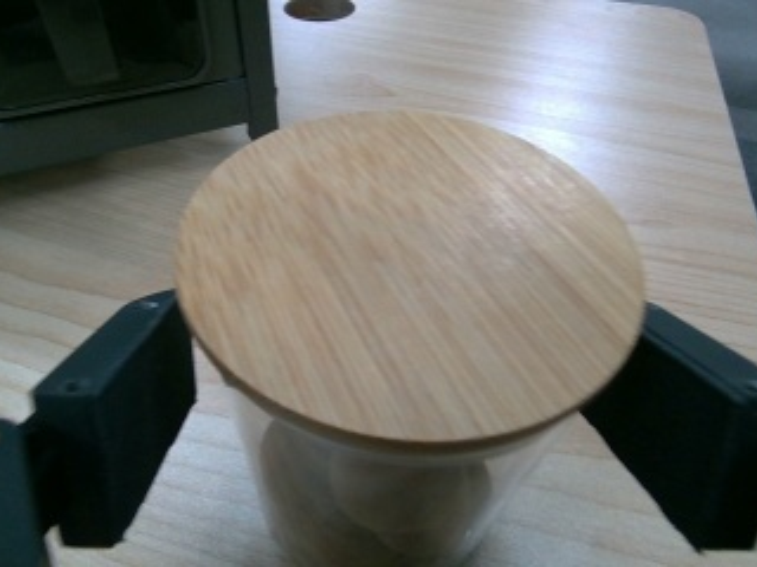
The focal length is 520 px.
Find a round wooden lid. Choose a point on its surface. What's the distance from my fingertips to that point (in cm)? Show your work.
Where the fingertips would meet: at (380, 313), depth: about 11.2 cm
Round wooden lid: at (412, 275), depth: about 7.2 cm
Ahead = object depth - fingertip depth = 7.2 - 11.2 = -4.0 cm
Right of the fingertips: about 0.1 cm
Down from the fingertips: about -0.8 cm
Distance = sqrt(ahead^2 + right^2 + down^2) = sqrt((-4.0)^2 + 0.1^2 + (-0.8)^2) = 4.1 cm
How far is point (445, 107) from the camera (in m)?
0.26
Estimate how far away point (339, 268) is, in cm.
7.3
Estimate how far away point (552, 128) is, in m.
0.24
